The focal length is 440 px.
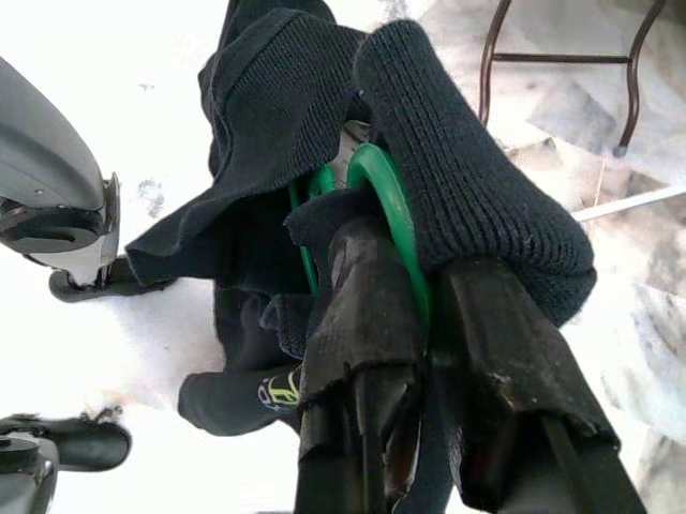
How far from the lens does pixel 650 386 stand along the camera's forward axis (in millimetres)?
945

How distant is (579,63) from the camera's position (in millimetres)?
1088

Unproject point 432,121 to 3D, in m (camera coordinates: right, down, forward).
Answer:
(0.016, -0.023, 0.074)

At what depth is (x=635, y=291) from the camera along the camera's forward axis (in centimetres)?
98.9

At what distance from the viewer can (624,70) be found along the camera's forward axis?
113.2cm

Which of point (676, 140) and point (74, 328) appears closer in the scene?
point (74, 328)

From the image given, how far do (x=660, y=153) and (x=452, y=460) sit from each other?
4.420 feet

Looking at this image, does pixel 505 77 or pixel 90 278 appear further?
pixel 505 77

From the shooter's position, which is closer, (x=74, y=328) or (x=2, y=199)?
(x=2, y=199)

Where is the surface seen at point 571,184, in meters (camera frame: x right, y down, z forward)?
(0.542, -0.158, 1.001)

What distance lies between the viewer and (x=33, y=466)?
14.61 inches

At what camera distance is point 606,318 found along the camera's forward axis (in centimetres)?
95.3

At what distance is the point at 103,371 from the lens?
2.156ft

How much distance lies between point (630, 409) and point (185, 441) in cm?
90.8

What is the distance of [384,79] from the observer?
0.08 m

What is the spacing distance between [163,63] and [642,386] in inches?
47.55
